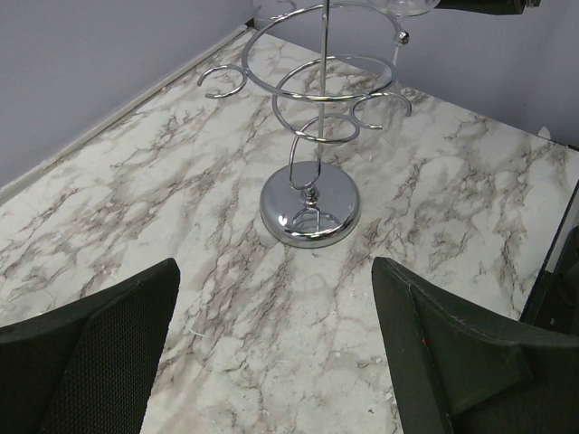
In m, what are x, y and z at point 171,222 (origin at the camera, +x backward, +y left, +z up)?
(-0.521, 0.178, -0.002)

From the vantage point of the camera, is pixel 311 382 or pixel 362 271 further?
pixel 362 271

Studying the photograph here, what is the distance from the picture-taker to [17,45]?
1.671 ft

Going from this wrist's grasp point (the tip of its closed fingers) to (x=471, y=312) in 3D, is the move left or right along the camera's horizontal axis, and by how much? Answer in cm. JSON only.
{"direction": "right", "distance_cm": 5.1}

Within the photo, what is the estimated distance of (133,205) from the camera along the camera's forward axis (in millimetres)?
543

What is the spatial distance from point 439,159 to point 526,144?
0.150 m

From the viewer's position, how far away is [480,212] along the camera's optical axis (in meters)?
0.505

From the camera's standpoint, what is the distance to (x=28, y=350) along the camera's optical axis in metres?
0.063

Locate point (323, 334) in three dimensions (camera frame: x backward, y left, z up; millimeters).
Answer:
(-421, -36, -134)

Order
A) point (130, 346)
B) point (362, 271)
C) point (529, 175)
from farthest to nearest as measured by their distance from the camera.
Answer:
point (529, 175)
point (362, 271)
point (130, 346)

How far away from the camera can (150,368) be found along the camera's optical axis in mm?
117

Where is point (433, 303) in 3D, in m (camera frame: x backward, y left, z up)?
(-0.093, -0.037, -0.021)

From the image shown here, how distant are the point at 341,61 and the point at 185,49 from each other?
0.328 m

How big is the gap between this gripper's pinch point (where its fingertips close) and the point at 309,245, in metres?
0.337

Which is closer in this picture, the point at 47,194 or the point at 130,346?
the point at 130,346

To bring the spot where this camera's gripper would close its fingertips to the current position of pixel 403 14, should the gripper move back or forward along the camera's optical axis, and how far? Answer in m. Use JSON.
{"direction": "forward", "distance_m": 0.180}

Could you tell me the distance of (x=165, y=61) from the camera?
718 mm

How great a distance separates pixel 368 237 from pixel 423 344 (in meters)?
0.404

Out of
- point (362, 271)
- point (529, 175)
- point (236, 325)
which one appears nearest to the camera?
point (236, 325)

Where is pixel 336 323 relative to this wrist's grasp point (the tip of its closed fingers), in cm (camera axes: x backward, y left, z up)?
(-27.8, -6.0, -10.4)

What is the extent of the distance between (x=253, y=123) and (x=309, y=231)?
257 millimetres

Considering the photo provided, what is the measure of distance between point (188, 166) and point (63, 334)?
1.757 feet

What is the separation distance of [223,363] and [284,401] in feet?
0.271

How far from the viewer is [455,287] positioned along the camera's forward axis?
445 mm

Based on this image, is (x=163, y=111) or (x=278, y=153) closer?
(x=278, y=153)

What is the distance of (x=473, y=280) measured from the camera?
0.449 meters

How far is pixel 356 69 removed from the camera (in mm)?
708
